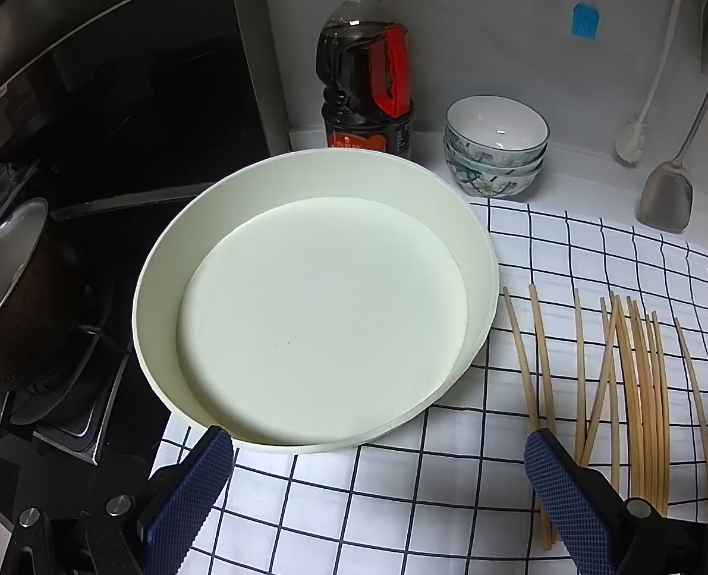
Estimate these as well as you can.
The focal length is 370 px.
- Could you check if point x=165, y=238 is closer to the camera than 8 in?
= no
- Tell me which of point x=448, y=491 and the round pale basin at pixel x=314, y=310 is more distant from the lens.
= round pale basin at pixel x=314, y=310
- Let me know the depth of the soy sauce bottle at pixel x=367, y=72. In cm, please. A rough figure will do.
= 31
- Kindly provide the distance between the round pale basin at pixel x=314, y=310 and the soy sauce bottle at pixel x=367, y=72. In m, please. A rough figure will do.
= 0.23
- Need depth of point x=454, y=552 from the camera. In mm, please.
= 202
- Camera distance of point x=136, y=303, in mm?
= 258
